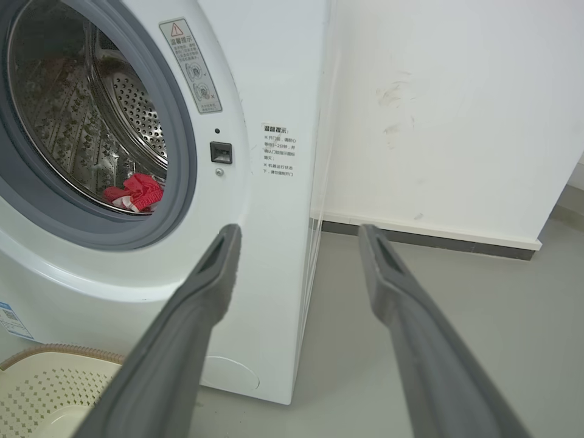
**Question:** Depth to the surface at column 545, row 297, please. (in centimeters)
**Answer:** ~79.7 centimeters

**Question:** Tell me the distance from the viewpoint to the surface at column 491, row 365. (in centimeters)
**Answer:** ~61.6 centimeters

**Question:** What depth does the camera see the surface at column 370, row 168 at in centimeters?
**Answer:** ~88.7 centimeters

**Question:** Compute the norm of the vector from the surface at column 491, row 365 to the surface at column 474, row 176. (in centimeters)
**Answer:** ~48.9 centimeters

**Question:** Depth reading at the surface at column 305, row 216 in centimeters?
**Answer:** ~31.2 centimeters

